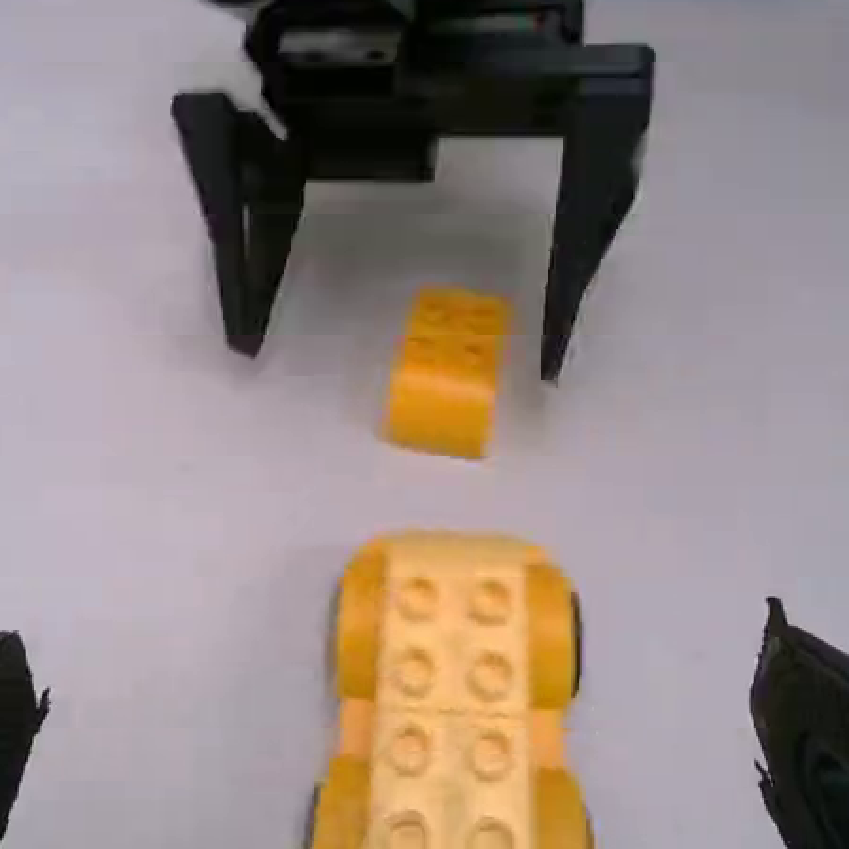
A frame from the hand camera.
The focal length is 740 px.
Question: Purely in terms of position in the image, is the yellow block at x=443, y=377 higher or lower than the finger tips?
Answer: higher

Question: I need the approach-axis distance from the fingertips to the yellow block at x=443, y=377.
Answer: 13.6 centimeters

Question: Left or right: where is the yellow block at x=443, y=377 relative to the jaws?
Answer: right

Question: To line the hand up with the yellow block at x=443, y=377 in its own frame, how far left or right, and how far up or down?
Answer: right 1.6 centimeters / down 2.0 centimeters

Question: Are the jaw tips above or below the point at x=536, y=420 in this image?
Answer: below

